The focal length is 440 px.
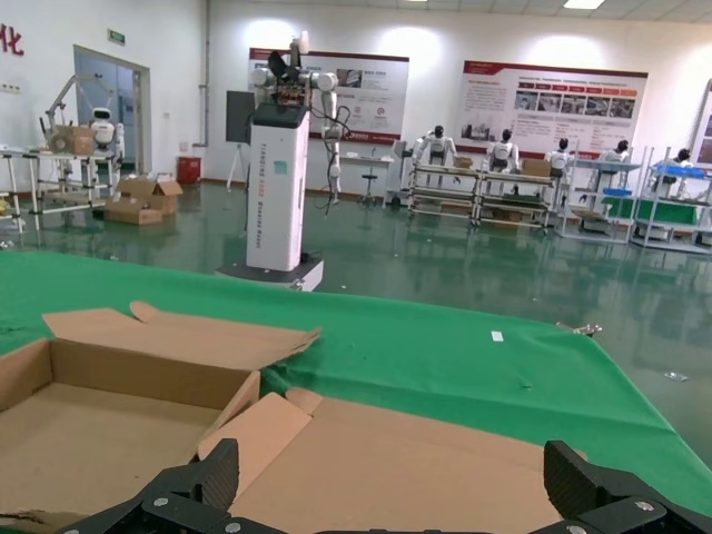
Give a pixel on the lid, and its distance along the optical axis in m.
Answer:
(423,461), 0.395 m

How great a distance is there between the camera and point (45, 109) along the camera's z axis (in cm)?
475.5

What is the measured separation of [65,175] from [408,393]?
17.876ft

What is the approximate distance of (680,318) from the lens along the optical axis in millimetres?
3239

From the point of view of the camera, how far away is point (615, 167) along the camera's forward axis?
5.859 metres

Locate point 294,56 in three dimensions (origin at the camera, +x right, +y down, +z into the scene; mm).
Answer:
(-375, -1247, 2531)

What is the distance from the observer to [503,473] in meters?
0.389

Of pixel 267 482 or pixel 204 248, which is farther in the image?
pixel 204 248

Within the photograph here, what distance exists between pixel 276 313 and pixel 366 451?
14.92 inches

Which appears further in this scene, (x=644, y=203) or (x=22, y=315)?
(x=644, y=203)

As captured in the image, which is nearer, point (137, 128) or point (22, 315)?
point (22, 315)

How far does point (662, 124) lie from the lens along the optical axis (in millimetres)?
6158

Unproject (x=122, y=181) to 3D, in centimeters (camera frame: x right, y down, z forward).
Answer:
(-258.8, -96.4, 475.5)

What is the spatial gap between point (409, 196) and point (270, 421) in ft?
20.692

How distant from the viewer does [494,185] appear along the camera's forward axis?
631.1 centimetres

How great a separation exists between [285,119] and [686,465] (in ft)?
7.766

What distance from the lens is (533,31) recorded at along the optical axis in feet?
20.171

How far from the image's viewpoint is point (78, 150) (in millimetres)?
4342
